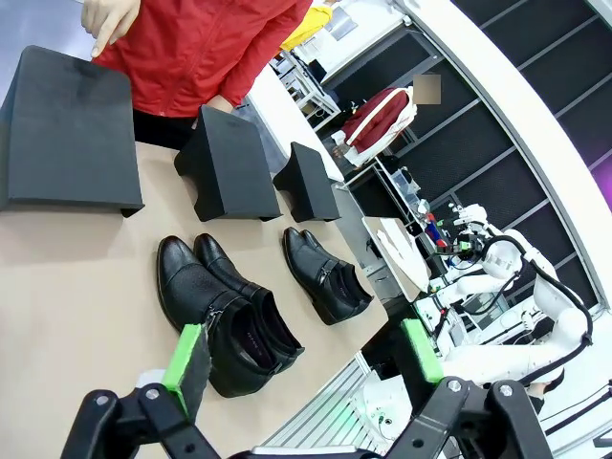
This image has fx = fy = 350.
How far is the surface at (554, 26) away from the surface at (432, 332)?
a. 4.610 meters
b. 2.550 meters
a
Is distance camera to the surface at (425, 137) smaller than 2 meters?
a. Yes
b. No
b
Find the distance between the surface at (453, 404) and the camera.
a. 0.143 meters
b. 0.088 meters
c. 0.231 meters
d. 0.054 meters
b
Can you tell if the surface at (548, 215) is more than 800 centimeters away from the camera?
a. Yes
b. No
b
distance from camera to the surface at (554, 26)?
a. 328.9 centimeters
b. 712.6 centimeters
a
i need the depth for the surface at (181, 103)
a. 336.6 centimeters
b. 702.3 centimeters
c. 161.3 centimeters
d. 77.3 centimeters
d
